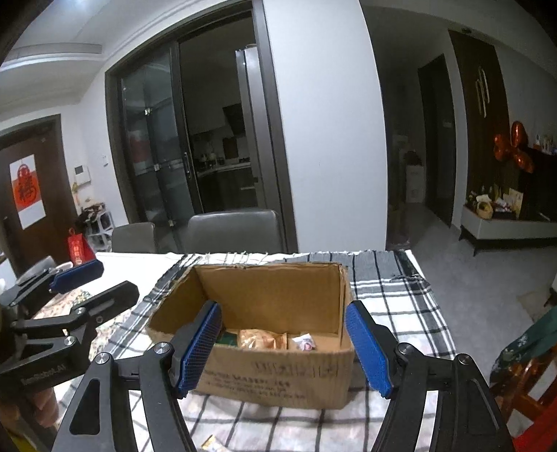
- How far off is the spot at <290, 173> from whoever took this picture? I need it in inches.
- 52.3 in
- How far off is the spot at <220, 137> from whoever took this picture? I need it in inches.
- 141.2 in
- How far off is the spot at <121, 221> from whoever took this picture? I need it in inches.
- 71.9 in
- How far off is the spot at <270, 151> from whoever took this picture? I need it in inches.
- 55.6 in
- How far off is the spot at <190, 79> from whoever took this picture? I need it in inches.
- 118.5 in
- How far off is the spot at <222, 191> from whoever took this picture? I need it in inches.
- 141.8 in
